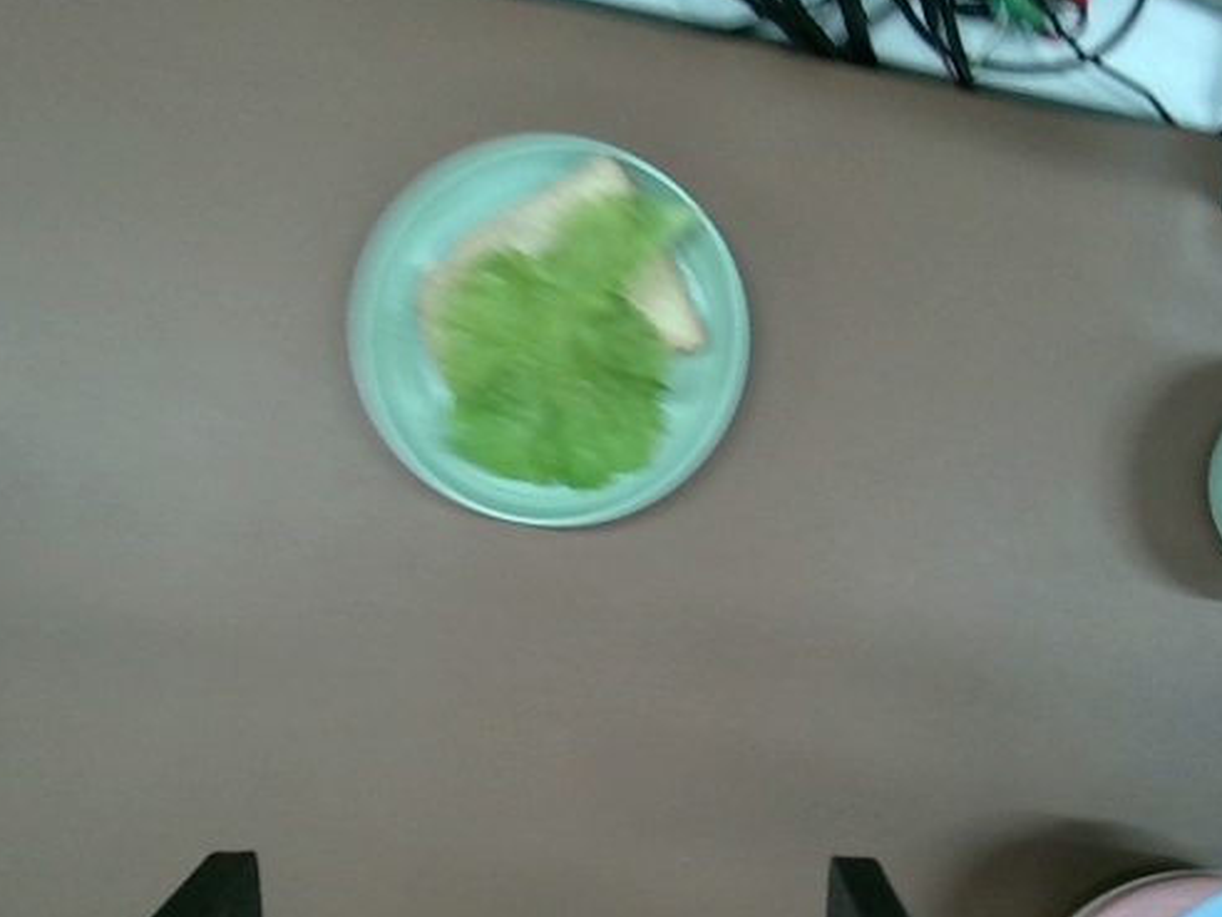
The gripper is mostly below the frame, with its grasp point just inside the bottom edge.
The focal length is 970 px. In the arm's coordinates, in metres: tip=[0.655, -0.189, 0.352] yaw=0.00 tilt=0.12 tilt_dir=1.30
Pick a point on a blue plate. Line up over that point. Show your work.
Blue plate: at (460, 192)
Spot straight below the gripper: (565, 684)
Error right in the image ≈ -0.049 m
Error up in the image ≈ 0.258 m
Image right, in the arm's axes = (cos(yaw), sin(yaw)) = (cos(0.00), sin(0.00)) = (1.000, 0.000)
Image up, in the arm's axes = (-sin(yaw), cos(yaw)) = (0.000, 1.000)
Move = error right × image right + error up × image up = -0.049 × (1.000, 0.000) + 0.258 × (0.000, 1.000) = (-0.049, 0.258) m
Target = tip + move = (0.655, -0.189) + (-0.049, 0.258) = (0.606, 0.069) m
Length of the move = √((-0.049)² + 0.258²) = 0.263 m
Lined up before the move (within 0.02 m)? 0.263 ≥ 0.02, so no
